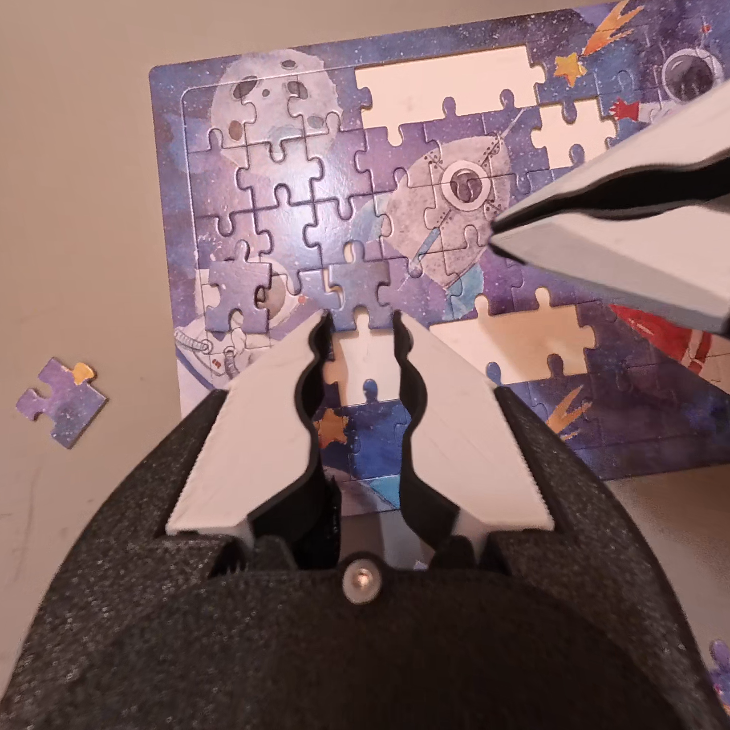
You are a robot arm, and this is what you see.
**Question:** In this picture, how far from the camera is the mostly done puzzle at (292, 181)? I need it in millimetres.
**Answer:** Approximately 161 millimetres.

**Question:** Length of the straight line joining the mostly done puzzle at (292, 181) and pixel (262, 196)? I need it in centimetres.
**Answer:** Approximately 1.5 centimetres.

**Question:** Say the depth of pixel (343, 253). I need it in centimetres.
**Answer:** Approximately 16.0 centimetres.

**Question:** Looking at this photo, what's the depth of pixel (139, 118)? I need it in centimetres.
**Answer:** Approximately 16.3 centimetres.

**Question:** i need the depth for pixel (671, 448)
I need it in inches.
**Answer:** Approximately 6.1 inches.

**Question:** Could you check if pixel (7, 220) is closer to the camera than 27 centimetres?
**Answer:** Yes.

